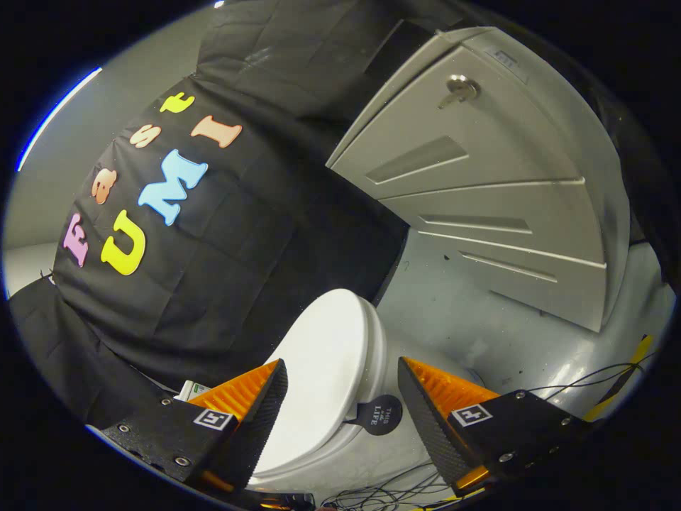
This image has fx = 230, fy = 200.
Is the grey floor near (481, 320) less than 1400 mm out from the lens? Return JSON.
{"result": true}

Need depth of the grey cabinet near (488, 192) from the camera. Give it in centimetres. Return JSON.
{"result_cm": 19.3}

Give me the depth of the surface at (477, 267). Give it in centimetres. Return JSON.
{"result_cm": 44.4}

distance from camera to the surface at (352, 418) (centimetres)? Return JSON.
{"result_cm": 16.9}

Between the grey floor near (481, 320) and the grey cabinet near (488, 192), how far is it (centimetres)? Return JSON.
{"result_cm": 59.0}

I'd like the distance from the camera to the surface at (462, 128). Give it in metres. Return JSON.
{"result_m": 0.134}

